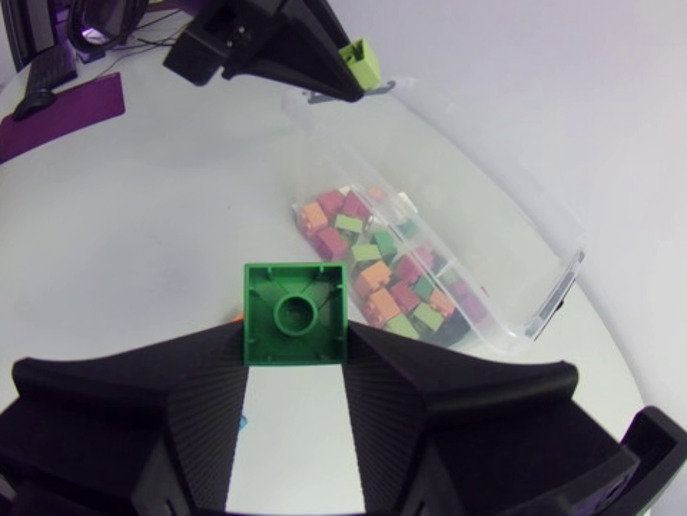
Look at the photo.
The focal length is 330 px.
<question>Please determine whether the dark green brick @ <295, 311> is closer to the camera than the spot at pixel <414, 270>.</question>
<answer>yes</answer>
<question>Looking at this photo, what's the depth of the spot at pixel <547, 252>? (Unit: centimeters) Round it. Number only.</question>
<answer>29</answer>
<question>Estimate depth: the spot at pixel <143, 63>. (Unit: centimeters) Round it. Number only.</question>
<answer>61</answer>
<question>Which is closer: the spot at pixel <299, 331>, the spot at pixel <53, 156>?</question>
<answer>spot at pixel <299, 331></answer>
<question>What's the z-distance of the spot at pixel <465, 252> from the camera? (Unit: centimeters) Round it. Number only.</question>
<answer>38</answer>
<question>Camera distance of the spot at pixel <317, 397>? (Unit: centimeters) Round it. Number only.</question>
<answer>29</answer>
